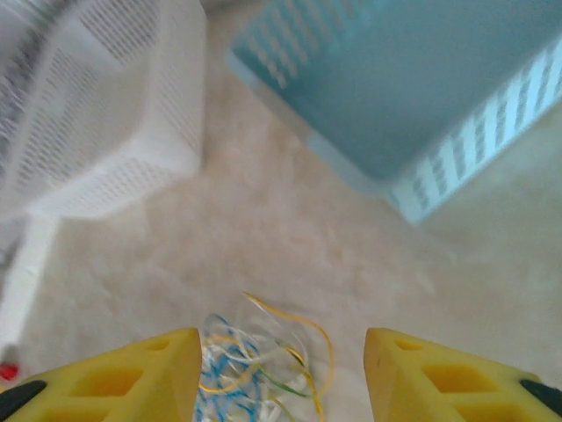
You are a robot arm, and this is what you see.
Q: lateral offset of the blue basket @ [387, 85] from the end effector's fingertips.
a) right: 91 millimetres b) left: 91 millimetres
a
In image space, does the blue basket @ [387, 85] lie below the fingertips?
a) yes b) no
b
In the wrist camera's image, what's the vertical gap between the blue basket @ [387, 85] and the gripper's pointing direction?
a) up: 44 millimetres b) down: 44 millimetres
a
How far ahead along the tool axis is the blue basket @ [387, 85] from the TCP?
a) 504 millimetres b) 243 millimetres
b
